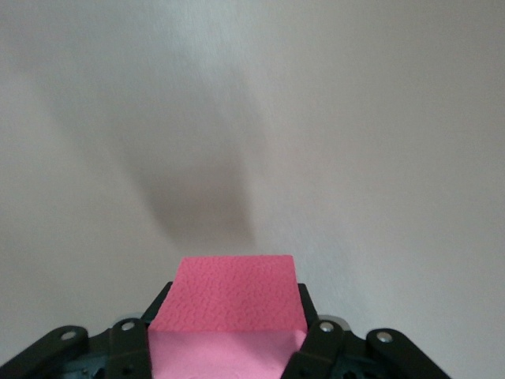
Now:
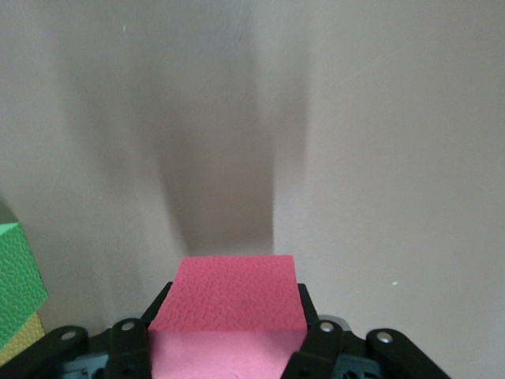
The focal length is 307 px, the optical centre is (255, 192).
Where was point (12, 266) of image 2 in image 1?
out of view
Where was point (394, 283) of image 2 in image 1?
out of view
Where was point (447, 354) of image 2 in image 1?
out of view
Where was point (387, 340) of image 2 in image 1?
on the gripper
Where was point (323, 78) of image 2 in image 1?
hidden
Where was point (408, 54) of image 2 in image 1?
hidden
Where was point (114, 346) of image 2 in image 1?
on the gripper
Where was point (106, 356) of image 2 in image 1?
on the gripper
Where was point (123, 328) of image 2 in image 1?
on the gripper
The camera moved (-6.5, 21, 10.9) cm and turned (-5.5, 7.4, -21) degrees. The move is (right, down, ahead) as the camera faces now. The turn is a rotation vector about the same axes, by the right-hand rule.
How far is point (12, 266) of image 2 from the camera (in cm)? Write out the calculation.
Same point in image 1: out of view, so can't triangulate
Depth ≈ 18.6 cm
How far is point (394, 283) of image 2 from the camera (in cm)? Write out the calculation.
Same point in image 1: out of view, so can't triangulate
Depth ≈ 23.8 cm
